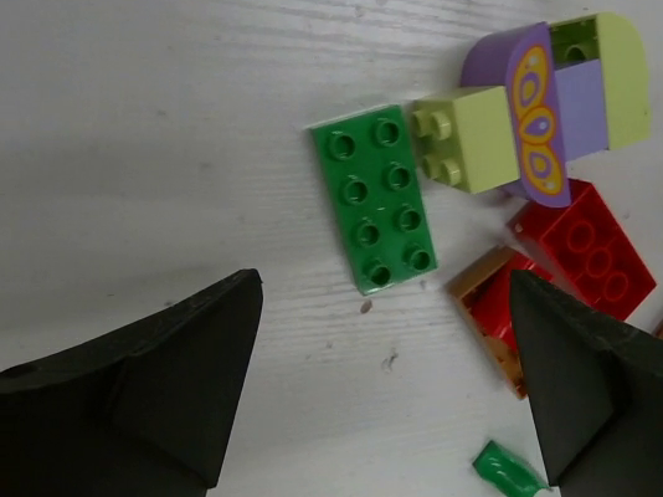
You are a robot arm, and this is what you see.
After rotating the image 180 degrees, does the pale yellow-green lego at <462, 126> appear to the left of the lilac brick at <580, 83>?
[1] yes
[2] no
[2]
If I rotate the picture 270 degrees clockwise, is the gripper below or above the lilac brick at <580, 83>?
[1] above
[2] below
[2]
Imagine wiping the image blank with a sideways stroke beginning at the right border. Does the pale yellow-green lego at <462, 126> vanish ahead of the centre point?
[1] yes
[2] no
[1]
